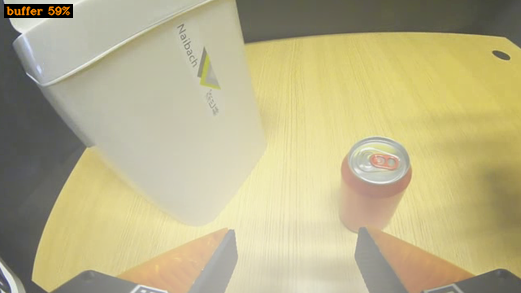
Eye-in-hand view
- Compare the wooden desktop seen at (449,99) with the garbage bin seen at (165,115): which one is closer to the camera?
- the garbage bin
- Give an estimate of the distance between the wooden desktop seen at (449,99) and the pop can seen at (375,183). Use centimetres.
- 30cm
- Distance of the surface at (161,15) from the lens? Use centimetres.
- 15cm
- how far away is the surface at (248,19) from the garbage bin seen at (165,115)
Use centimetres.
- 44cm
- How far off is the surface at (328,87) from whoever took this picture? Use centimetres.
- 43cm
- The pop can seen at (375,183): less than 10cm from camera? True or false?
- false
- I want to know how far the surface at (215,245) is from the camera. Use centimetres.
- 13cm
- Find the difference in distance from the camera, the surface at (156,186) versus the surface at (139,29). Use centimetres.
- 8cm
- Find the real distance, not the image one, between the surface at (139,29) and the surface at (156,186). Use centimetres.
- 15cm
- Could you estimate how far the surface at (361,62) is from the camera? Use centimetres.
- 46cm
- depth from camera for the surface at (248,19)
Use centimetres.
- 52cm
